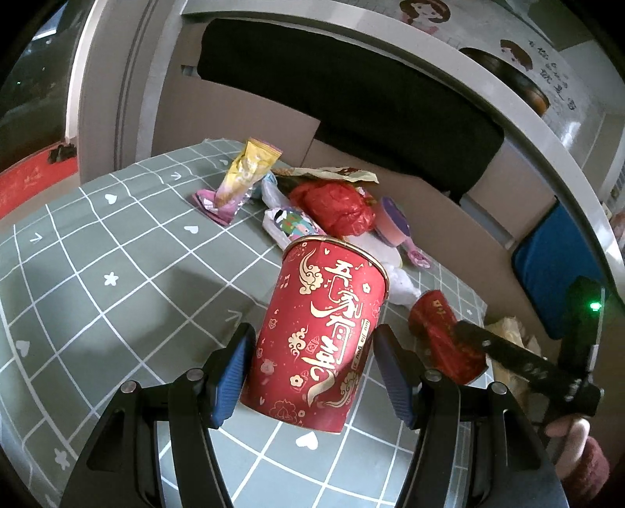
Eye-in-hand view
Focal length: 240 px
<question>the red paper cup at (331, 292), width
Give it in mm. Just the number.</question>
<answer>49</answer>
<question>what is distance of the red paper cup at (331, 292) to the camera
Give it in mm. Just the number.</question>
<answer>98</answer>
